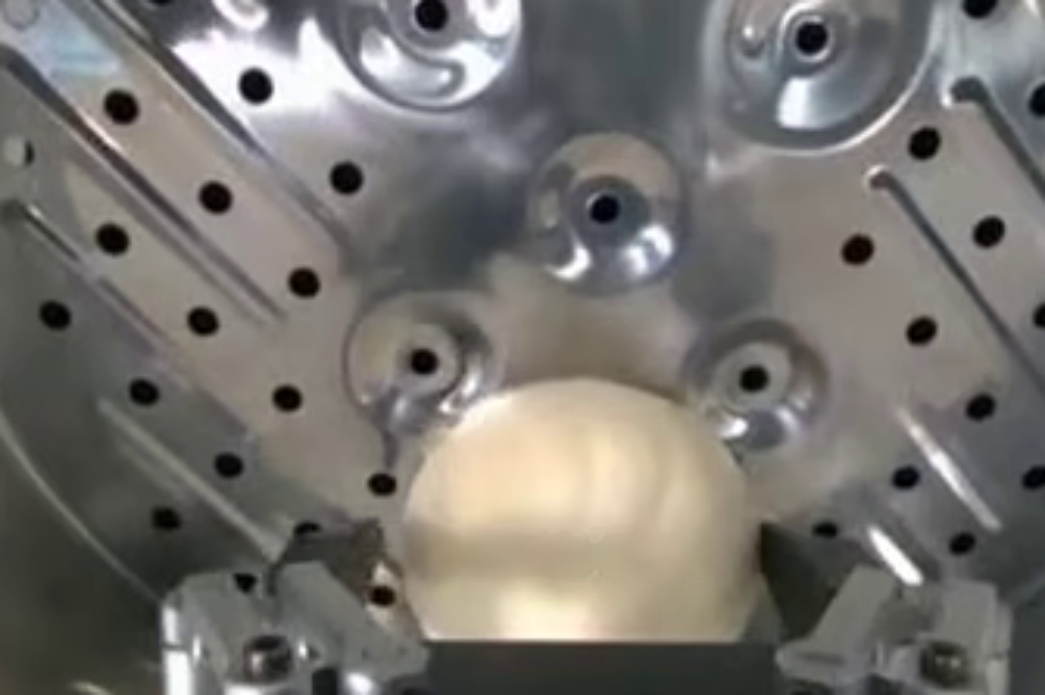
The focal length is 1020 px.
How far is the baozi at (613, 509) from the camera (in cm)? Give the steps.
Actual size ≈ 8.0 cm
Edges: (407, 509), (753, 509)
Apparent size = 753 − 407 = 346 px
Depth = focal length × actual size / apparent size = 1020 × 8.0 / 346 = 23.6 cm
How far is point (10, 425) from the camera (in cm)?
22.7
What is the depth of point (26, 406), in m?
0.226
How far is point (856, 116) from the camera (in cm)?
20.0
